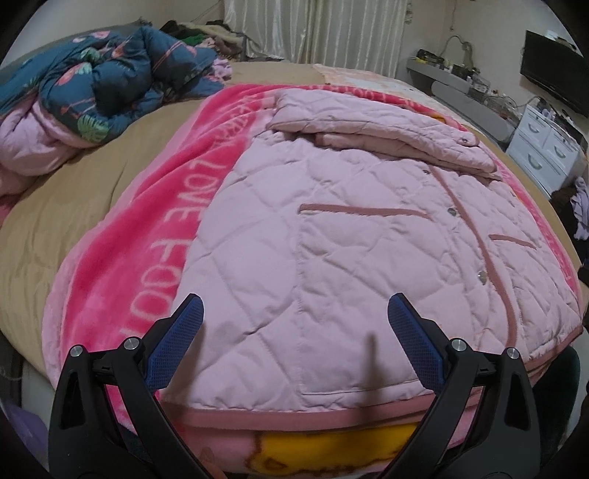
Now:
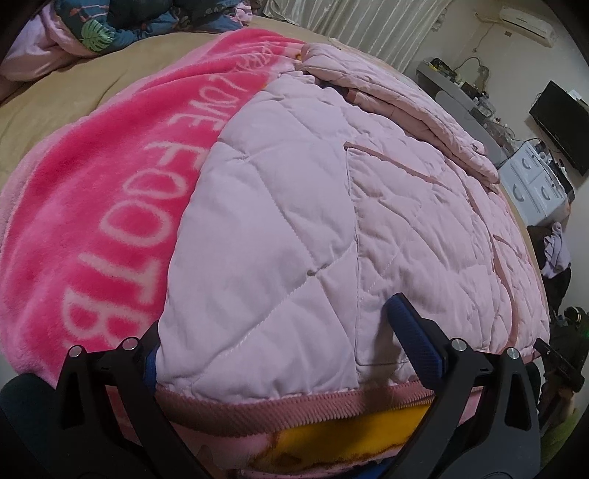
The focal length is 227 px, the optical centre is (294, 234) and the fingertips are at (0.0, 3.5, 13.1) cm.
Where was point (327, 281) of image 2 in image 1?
[264, 335]
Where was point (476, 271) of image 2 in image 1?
[442, 296]
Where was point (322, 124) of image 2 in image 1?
[278, 195]
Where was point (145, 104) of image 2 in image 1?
[143, 208]
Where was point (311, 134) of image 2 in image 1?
[266, 210]
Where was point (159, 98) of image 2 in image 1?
[152, 200]
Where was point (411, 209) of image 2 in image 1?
[354, 258]
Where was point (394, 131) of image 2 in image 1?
[365, 164]
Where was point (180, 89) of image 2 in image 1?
[167, 186]
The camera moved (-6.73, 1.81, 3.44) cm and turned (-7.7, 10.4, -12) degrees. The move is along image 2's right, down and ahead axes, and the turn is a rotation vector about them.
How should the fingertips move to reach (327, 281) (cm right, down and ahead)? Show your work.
Same point in image 1: (264, 335)
Lens distortion: small
Without the rotation = (264, 335) rotated by (7.7, -10.4, 12) degrees = (206, 292)
Disparity in x = 206 - 327 = -121 px
Pixels from centre = 206 - 294 = -88 px
Depth = (focal length * move right - pixels from centre * move ahead) / disparity = (227 * (-6.73) - (-88) * 3.44) / (-121) = (-1527.71 - (-302.72)) / (-121) = -1224.99 / (-121) = 10.1 cm
Right of the camera = (x - centre x) * depth / focal length = (327 - 294) * 10.1 / 227 = 1.5 cm
Down from the camera = (y - centre y) * depth / focal length = (281 - 234) * 10.1 / 227 = 2.1 cm
Offset = (right, down, depth) - fingertips = (1.5, 2.1, 10.1) - (0.0, 3.5, 13.1) = (1.5, -1.4, -3.0) cm
Would the fingertips close on that exact spot? no
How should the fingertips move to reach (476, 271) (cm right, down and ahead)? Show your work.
Same point in image 1: (442, 296)
Lens distortion: too large to triangulate
Depth by eye ≈ 13.6 cm
Right of the camera ≈ 14.6 cm
Down from the camera ≈ 3.0 cm
Offset = (right, down, depth) - fingertips = (14.6, 3.0, 13.6) - (0.0, 3.5, 13.1) = (14.6, -0.5, 0.5) cm
Would the fingertips close on that exact spot? no
